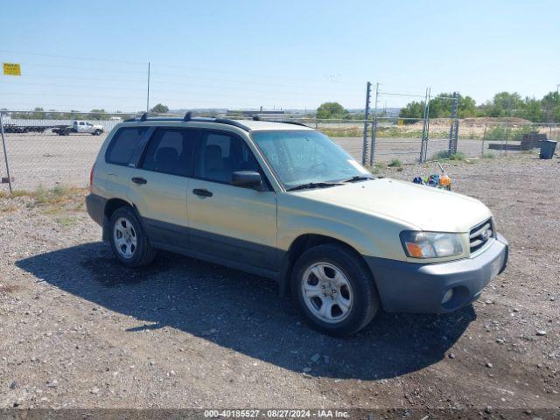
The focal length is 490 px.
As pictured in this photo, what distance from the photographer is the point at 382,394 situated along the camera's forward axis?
3463mm

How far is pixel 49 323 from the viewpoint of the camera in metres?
4.54

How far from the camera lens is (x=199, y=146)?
5.25 metres

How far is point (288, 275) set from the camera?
15.0ft

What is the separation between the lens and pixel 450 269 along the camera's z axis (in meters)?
3.83

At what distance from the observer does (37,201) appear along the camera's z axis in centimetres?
1003

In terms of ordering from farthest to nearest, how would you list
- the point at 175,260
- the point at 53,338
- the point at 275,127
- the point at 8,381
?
the point at 175,260 → the point at 275,127 → the point at 53,338 → the point at 8,381

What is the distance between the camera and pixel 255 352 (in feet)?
13.3

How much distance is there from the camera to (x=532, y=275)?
5742 millimetres

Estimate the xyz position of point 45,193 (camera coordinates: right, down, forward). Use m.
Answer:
(-4.95, -0.34, 10.45)

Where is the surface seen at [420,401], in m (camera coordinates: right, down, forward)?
(0.96, 1.31, 3.38)

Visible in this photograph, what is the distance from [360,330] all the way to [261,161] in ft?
5.87

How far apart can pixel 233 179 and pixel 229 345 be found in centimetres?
144

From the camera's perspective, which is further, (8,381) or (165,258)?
(165,258)

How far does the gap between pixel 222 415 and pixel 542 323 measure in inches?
120

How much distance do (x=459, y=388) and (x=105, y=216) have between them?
4589 millimetres

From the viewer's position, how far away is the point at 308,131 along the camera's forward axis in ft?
18.4

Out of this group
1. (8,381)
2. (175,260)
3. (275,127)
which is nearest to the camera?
(8,381)

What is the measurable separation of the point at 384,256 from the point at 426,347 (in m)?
0.90

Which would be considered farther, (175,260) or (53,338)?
(175,260)

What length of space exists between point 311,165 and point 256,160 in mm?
610

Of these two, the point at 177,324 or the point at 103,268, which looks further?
the point at 103,268

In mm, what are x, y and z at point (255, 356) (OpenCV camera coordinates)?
(-193, 1178, 3971)
